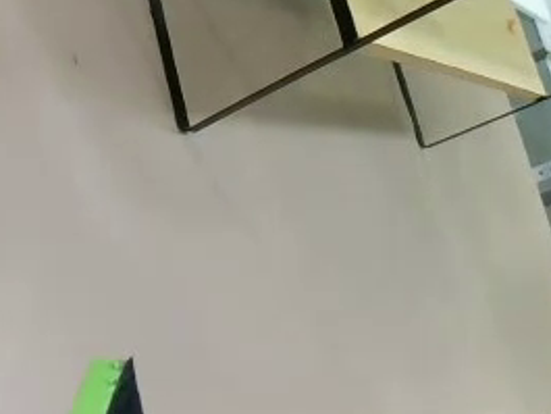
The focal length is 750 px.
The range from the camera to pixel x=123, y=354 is 47 centimetres.
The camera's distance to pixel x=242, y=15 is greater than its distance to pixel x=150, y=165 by 17 centimetres.
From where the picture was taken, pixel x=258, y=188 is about 64 centimetres away.
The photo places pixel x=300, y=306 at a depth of 63 centimetres.
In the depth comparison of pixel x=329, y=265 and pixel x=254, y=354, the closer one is pixel x=254, y=354.
